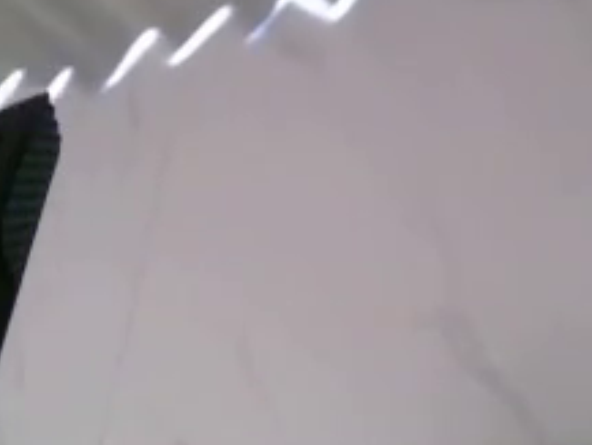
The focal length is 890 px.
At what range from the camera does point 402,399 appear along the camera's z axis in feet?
3.746

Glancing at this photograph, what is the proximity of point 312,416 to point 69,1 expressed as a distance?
0.885 meters

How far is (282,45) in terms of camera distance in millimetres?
1575

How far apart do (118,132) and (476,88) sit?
0.704 metres

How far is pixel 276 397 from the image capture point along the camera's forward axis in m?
1.236

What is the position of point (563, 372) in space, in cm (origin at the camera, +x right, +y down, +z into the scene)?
(31.8, 17.7, 105.6)

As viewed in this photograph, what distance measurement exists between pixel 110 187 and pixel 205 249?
28.7cm

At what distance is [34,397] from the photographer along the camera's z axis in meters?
1.458

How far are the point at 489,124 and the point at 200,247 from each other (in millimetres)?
498

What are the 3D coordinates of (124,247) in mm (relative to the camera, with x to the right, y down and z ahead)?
(-290, 40, 1523)

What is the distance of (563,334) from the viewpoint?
3.532 feet

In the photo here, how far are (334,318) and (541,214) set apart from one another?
1.043 ft

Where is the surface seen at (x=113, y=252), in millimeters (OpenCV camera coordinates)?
(-309, 49, 1527)

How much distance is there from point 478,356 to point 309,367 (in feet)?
0.793

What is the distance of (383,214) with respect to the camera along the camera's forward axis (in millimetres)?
1289

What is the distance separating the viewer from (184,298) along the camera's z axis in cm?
140.2

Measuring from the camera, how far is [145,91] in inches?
66.87

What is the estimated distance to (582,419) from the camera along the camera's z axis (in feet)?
3.352
